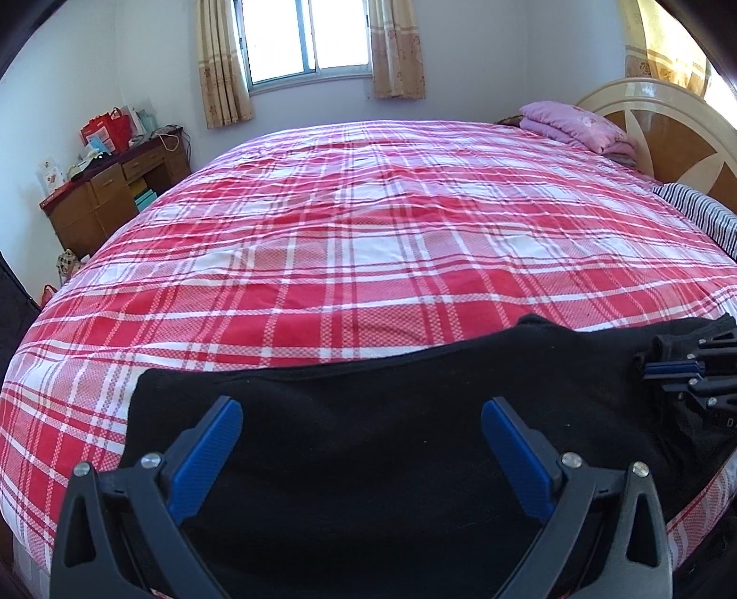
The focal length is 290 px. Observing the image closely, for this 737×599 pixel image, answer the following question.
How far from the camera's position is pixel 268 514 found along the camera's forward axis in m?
0.10

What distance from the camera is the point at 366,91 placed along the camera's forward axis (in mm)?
1733

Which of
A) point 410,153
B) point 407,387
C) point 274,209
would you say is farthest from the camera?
point 410,153

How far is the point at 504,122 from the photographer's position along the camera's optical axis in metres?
1.53

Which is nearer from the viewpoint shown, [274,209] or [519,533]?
[519,533]

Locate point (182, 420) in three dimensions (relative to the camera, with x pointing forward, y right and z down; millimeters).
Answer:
(114, -94, 60)

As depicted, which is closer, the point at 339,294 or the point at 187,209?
the point at 339,294

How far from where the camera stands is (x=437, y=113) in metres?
1.82

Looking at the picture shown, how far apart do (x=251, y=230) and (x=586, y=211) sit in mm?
491

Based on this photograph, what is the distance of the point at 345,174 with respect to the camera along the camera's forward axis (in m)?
0.46

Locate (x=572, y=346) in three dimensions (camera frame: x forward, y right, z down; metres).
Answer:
(0.149, 0.130, 0.028)

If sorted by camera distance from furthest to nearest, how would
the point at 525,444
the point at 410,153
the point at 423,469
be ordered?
the point at 410,153 → the point at 423,469 → the point at 525,444

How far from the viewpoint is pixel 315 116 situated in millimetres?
1832

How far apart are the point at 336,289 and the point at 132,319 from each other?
7.52 inches

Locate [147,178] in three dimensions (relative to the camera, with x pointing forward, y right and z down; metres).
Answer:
(1.563, -1.651, -0.947)

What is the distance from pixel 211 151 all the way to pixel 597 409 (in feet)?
8.55

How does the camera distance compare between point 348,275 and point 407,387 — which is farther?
point 348,275

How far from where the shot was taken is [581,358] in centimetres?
14.4

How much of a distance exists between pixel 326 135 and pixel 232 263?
83.3cm

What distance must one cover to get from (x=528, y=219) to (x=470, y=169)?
8.29 inches

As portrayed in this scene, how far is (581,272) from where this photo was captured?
0.774 ft

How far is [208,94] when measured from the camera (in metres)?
1.50

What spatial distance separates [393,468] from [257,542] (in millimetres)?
74
